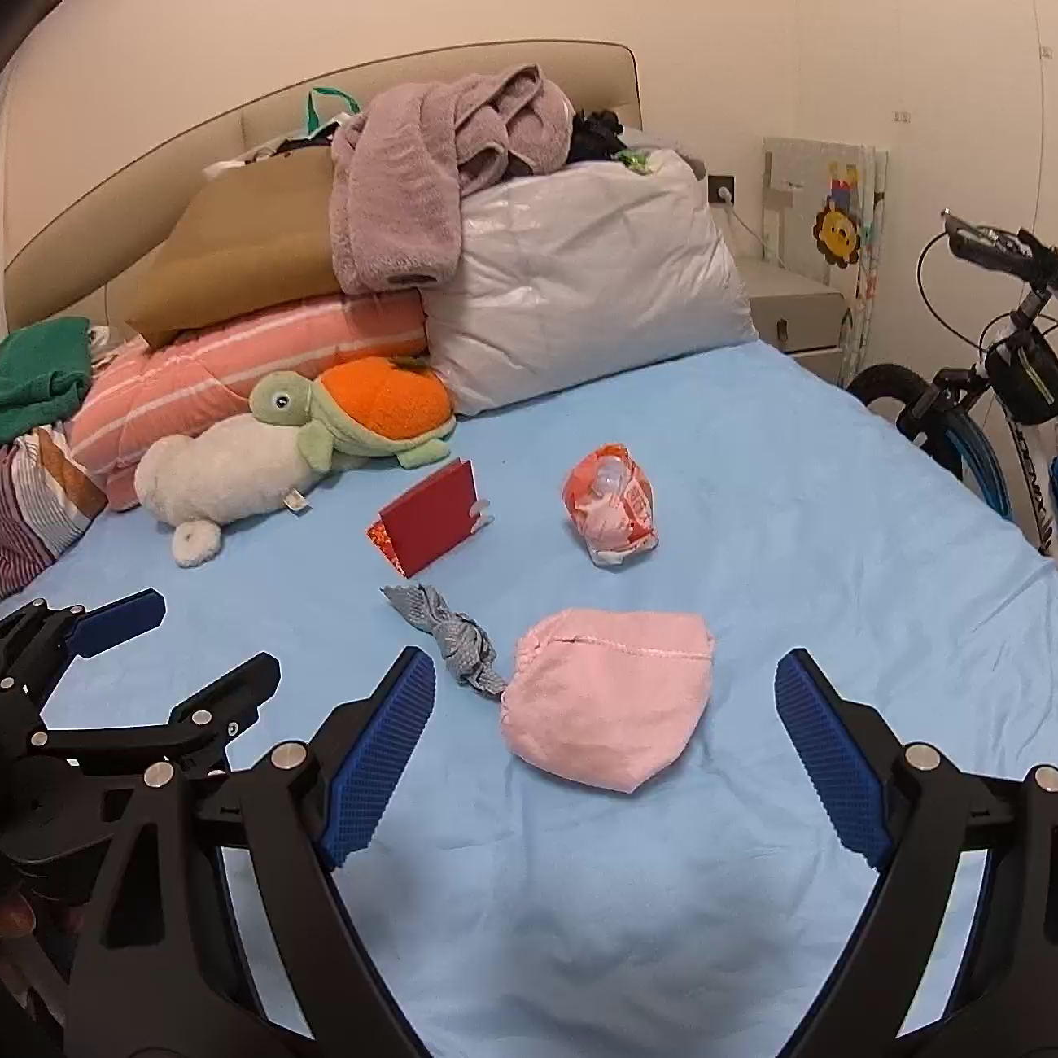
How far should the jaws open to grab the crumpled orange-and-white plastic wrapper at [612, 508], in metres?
0.071 metres

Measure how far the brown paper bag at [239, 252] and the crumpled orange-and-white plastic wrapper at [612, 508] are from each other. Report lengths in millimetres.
587 millimetres

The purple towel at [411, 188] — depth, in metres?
0.457 metres

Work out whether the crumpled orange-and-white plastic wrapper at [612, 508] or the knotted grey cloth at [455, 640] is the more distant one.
the crumpled orange-and-white plastic wrapper

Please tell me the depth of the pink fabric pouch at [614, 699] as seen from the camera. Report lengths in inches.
10.4 inches

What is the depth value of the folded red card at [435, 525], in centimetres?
40.9 centimetres

